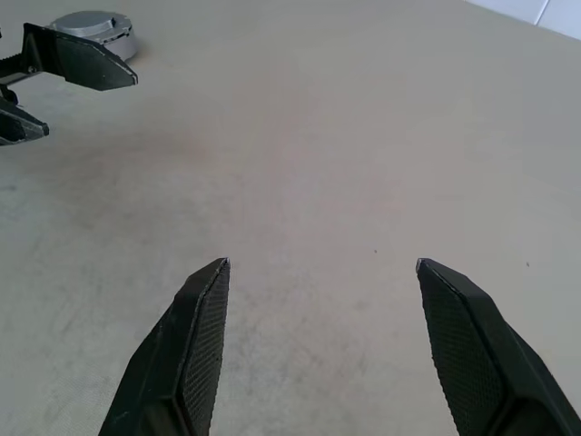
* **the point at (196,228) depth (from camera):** 9 in
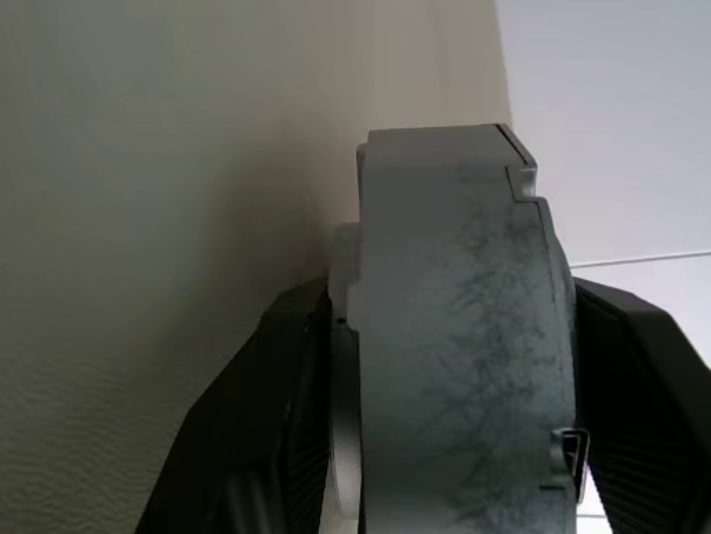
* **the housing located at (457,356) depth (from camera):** 3 in
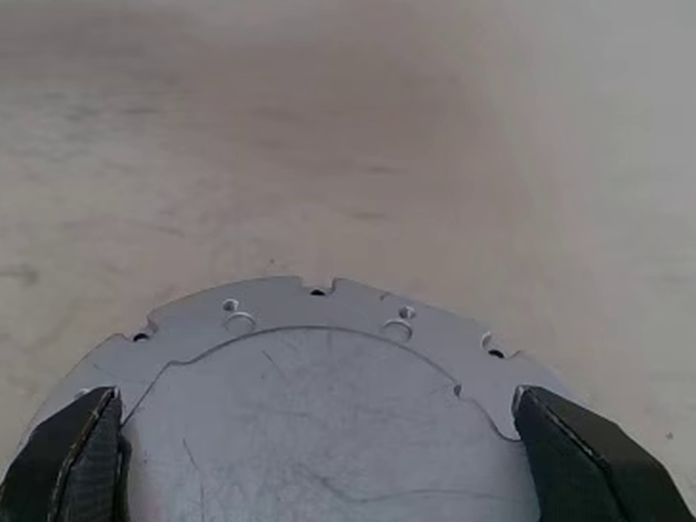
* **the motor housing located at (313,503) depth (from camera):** 4 in
